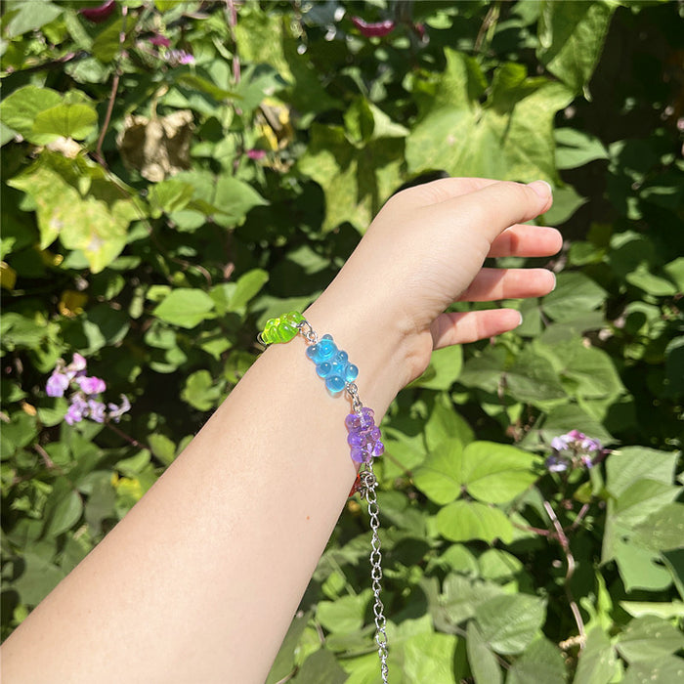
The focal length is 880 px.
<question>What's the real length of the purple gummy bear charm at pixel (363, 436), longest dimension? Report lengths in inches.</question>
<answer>approximately 0.8 in</answer>
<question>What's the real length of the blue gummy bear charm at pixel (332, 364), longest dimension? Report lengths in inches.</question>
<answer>approximately 0.7 in</answer>
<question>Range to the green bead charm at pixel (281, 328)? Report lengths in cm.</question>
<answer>approximately 33.4 cm</answer>
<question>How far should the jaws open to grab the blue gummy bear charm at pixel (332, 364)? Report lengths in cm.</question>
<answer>approximately 1.3 cm</answer>
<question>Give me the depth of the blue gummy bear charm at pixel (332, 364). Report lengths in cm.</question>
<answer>approximately 32.3 cm</answer>
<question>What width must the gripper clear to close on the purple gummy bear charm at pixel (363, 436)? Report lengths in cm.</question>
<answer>approximately 1.2 cm</answer>
